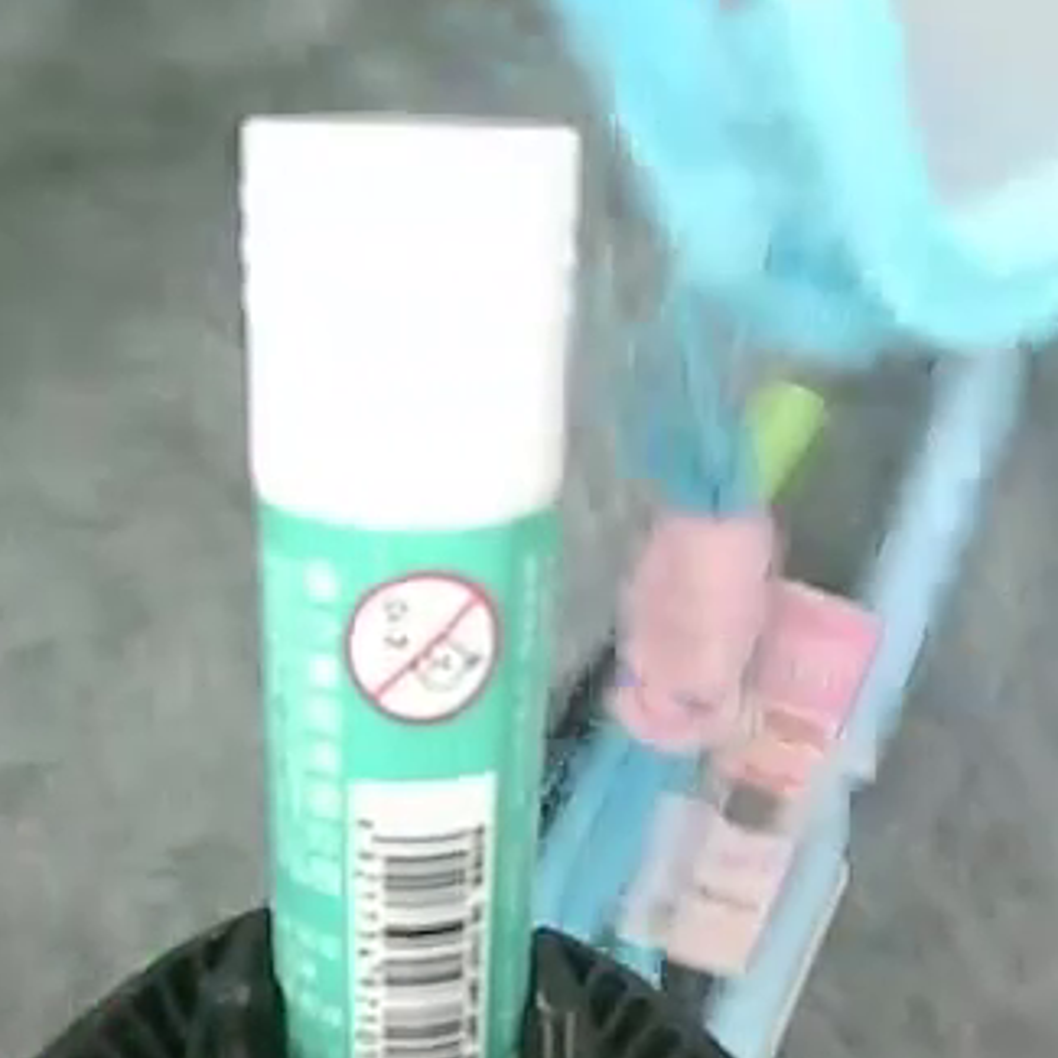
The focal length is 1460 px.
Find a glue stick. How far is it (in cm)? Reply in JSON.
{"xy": [405, 242], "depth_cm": 8.1}
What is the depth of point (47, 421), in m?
0.21
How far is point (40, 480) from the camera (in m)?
0.21
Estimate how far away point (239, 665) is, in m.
0.22
